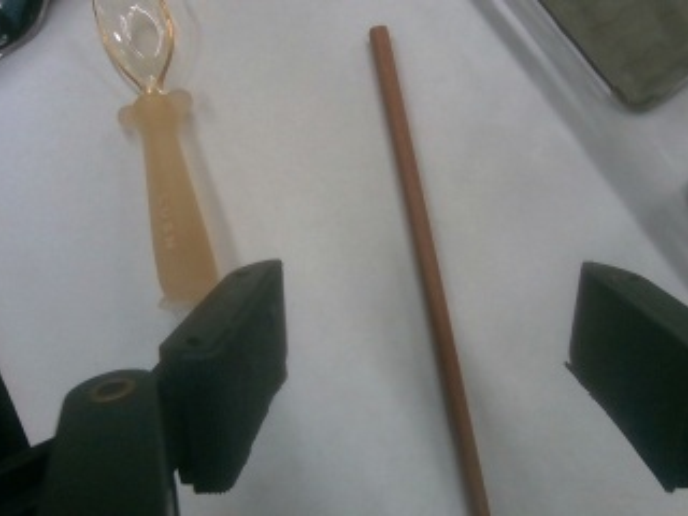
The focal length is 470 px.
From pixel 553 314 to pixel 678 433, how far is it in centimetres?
9.6

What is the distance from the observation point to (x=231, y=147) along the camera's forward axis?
0.180 m

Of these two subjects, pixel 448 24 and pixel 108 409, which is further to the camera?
pixel 448 24

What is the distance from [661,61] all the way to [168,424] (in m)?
0.178

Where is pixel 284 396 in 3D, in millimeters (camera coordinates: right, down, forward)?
(-19, 46, 158)

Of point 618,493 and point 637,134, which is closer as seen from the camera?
point 618,493

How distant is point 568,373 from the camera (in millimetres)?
153

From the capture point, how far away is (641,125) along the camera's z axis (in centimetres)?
17.2

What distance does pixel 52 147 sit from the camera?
183 mm

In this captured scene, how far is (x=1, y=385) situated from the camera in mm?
168

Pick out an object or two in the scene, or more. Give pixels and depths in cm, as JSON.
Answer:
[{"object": "amber spoon", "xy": [162, 203], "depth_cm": 15.8}, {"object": "white table", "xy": [37, 194], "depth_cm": 17.9}, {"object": "brown chopstick", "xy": [420, 231], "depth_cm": 16.6}]

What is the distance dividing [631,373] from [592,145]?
0.407ft

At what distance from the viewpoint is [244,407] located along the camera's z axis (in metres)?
0.076

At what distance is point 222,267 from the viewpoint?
16.9 cm

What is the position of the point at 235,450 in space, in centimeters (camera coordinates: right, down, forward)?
(-1.6, 3.0, 7.3)

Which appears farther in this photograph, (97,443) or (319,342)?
(319,342)

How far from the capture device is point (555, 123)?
0.175 meters

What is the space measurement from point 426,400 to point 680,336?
99 millimetres
